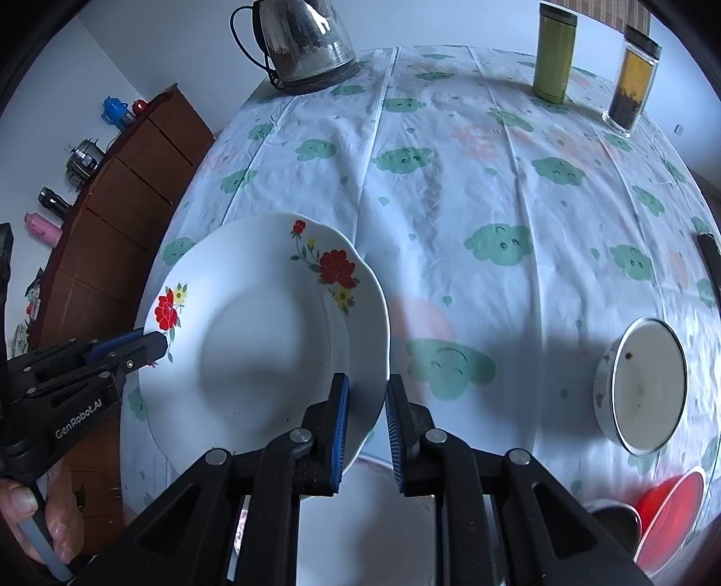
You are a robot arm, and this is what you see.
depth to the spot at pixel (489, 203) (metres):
0.236
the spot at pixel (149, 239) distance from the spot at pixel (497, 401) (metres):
2.109
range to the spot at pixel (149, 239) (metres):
1.453
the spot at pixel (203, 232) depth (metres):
0.314
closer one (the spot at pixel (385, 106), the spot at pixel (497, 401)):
spot at pixel (497, 401)
